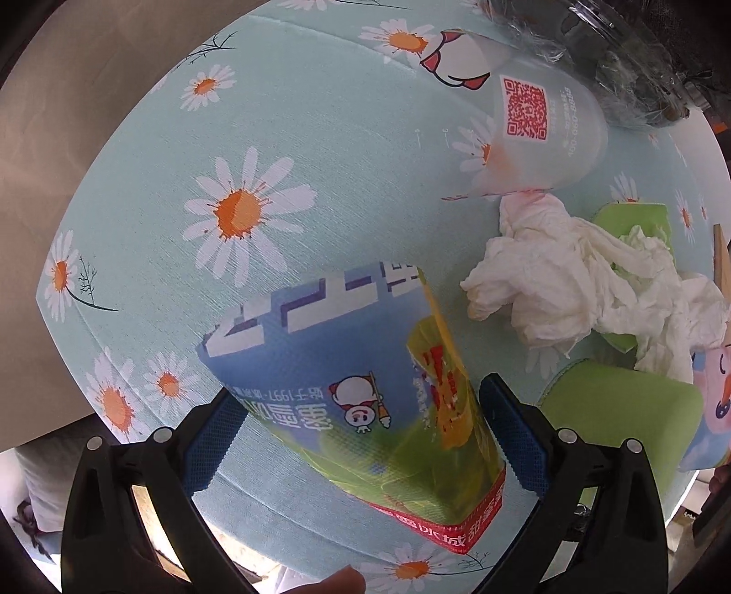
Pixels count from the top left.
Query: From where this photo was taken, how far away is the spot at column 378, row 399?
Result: 6.6 cm.
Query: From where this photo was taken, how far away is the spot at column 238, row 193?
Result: 11.6 cm.
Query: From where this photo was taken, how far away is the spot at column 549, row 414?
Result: 11.0 cm.
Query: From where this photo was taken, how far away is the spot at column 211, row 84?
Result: 11.8 cm.
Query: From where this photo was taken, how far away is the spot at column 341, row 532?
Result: 11.0 cm.
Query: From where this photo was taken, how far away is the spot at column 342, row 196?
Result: 11.8 cm.
